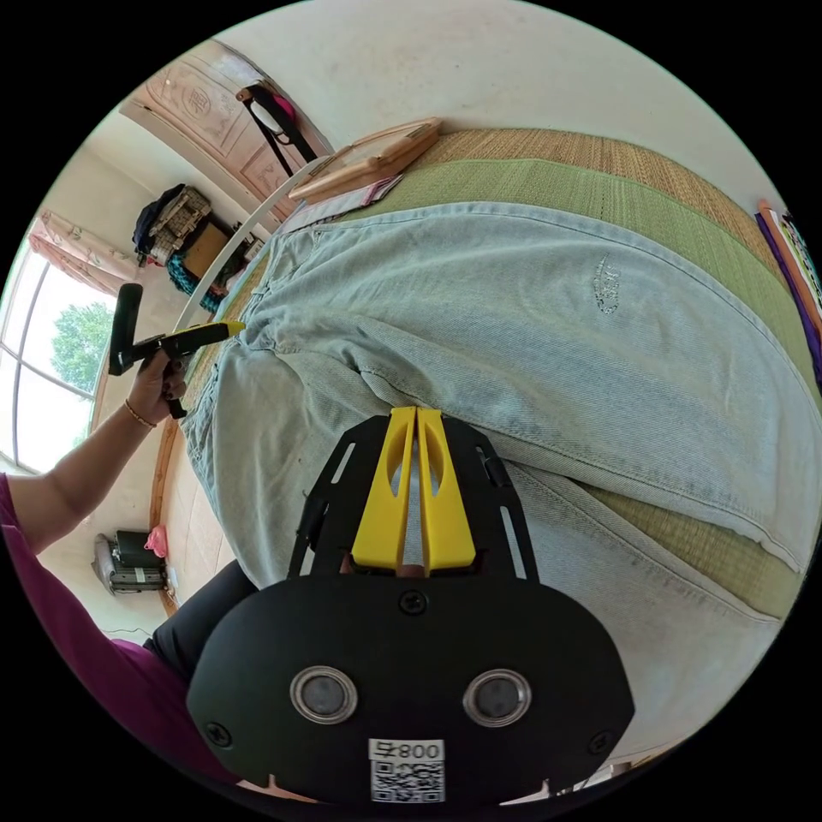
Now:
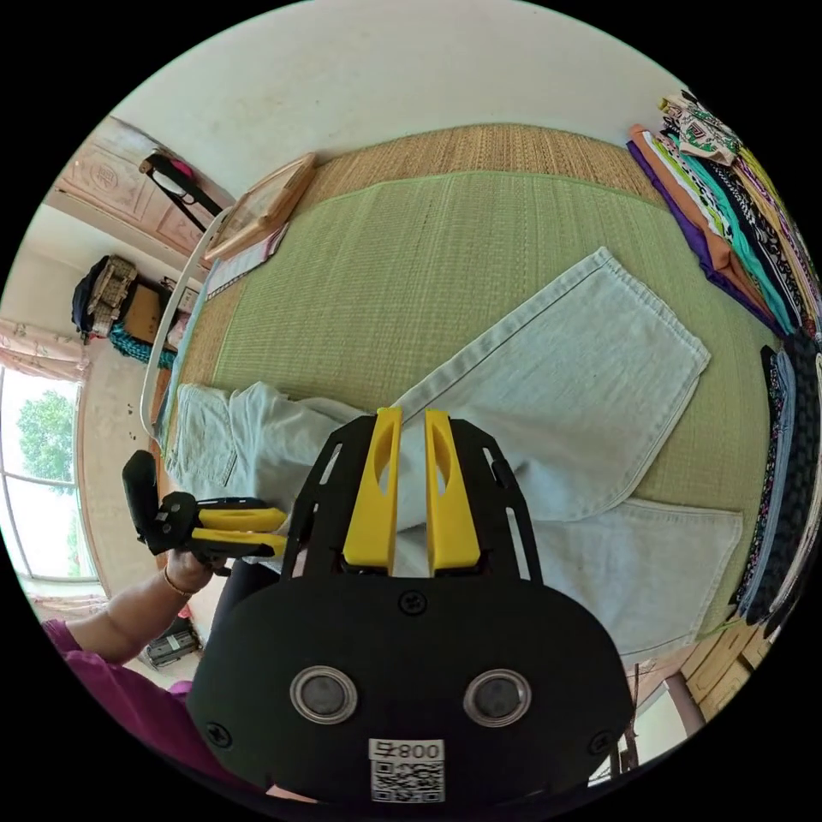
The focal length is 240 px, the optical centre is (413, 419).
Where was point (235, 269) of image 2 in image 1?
[323, 211]
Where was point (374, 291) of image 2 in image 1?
[540, 266]
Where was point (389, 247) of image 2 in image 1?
[556, 222]
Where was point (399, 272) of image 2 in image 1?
[576, 255]
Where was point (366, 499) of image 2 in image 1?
moved
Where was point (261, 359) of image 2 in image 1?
hidden
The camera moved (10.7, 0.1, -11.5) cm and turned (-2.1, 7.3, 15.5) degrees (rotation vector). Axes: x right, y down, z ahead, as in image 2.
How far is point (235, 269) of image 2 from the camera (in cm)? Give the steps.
Match in image 1: (323, 211)
Lens distortion: too large to triangulate
Depth ≈ 44.2 cm
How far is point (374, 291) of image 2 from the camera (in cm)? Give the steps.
Match in image 1: (540, 266)
Lens distortion: too large to triangulate
Depth ≈ 30.5 cm
